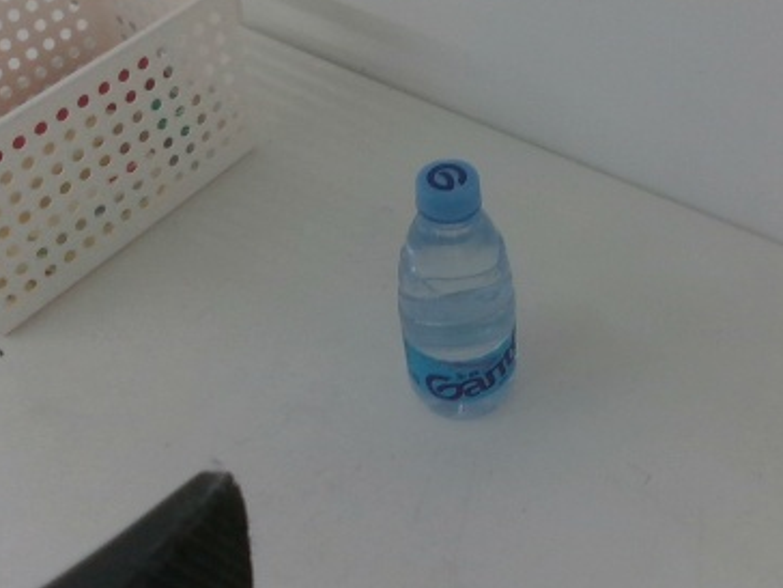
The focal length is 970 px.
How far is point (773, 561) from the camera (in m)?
0.52
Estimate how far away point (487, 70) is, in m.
0.73
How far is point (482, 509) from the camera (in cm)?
54.1
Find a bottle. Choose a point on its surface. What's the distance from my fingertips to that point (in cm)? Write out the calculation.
Where the fingertips would meet: pixel (546, 545), depth ~ 11.9 cm
Bottle: pixel (457, 298), depth ~ 50.1 cm
Forward = object depth - fingertip depth = 50.1 - 11.9 = 38.2 cm
Right of the fingertips ~ -2.5 cm
Down from the fingertips ~ -2.5 cm
Total distance = sqrt(forward**2 + right**2 + down**2) = sqrt(38.2**2 + (-2.5)**2 + (-2.5)**2) = 38.4 cm
